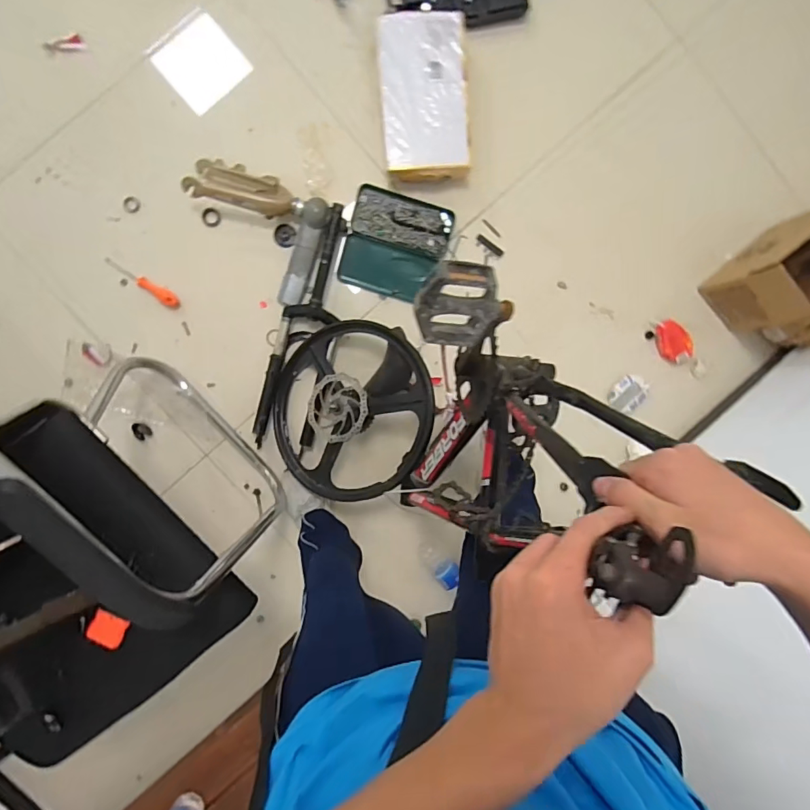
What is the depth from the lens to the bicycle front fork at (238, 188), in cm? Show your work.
Opposite edges: (181, 179), (295, 210)
Real size parallel to the image plane ~ 27.4 cm
Size in the image = sqrt((295 - 181)**2 + (210 - 179)**2) = 118 px
Focal length ~ 490 px
Depth = focal length * real size / size in the image = 490 * 27.4 / 118 = 113.8 cm
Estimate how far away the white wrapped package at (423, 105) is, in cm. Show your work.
Opposite edges: (419, 11), (427, 179)
Real size parallel to the image plane ~ 39.4 cm
Size in the image = sqrt((427 - 419)**2 + (179 - 11)**2) = 168 px
Depth = focal length * real size / size in the image = 490 * 39.4 / 168 = 114.9 cm
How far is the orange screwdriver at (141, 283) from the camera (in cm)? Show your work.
Opposite edges: (105, 257), (180, 307)
Real size parallel to the image plane ~ 21.6 cm
Size in the image = sqrt((180 - 105)**2 + (307 - 257)**2) = 90 px
Depth = focal length * real size / size in the image = 490 * 21.6 / 90 = 117.6 cm
